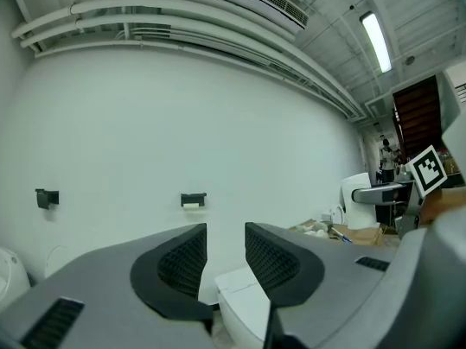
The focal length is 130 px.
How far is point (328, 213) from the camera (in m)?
1.314
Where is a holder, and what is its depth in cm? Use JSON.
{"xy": [194, 199], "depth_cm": 95.9}
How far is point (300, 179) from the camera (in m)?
1.447
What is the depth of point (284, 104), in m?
1.607
